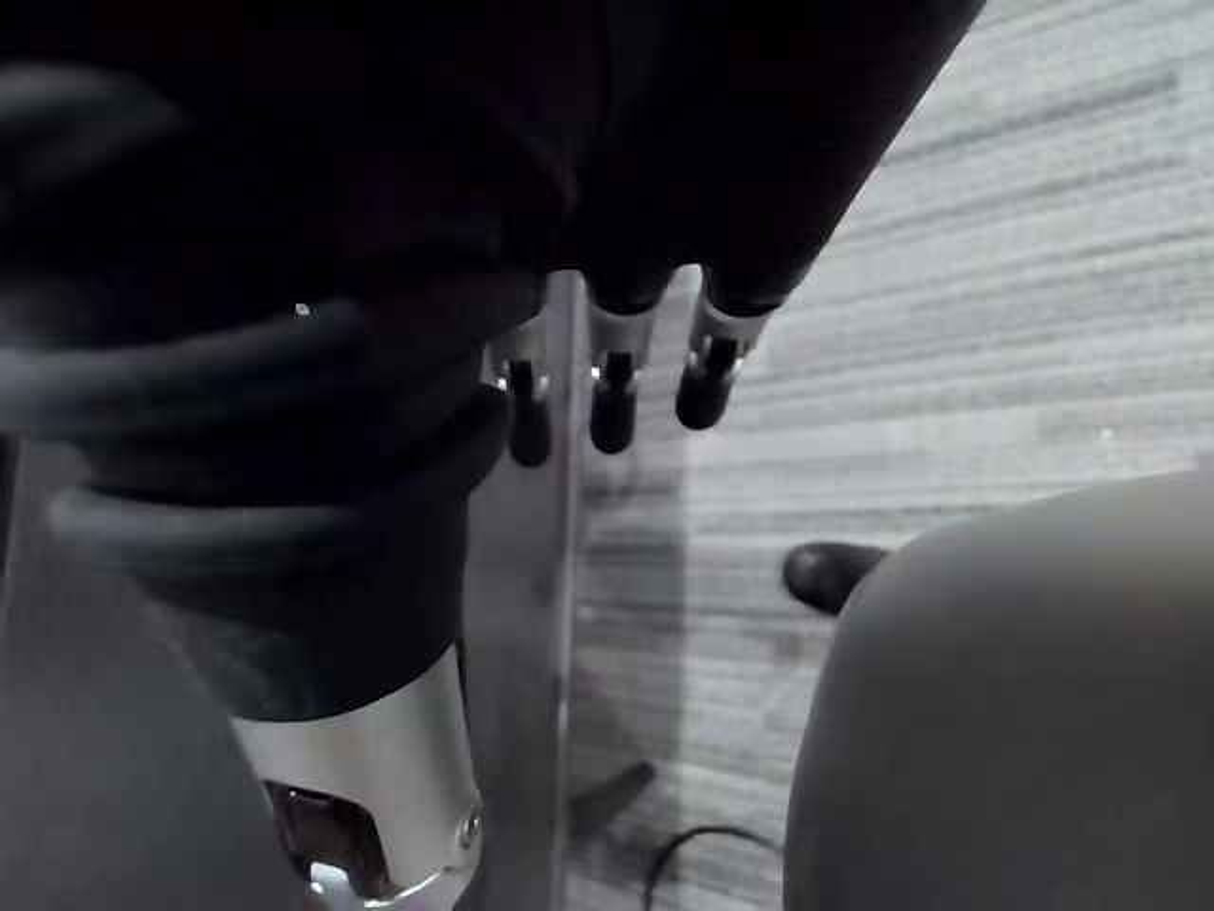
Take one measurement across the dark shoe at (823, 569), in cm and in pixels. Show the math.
True size ≈ 7.3 cm
Opposite edges: (799, 601), (845, 543)
Apparent size = √((845 − 799)² + (601 − 543)²) = 74 px
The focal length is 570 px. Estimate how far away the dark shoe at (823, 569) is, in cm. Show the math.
Distance = focal length × true size ÷ apparent size = 570 × 7.3 ÷ 74 = 56.2 cm
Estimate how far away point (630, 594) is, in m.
0.659
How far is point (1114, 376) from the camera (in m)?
0.472
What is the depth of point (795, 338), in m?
0.604
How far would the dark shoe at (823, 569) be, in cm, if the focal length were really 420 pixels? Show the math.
Distance = focal length × true size ÷ apparent size = 420 × 7.3 ÷ 74 = 41.4 cm
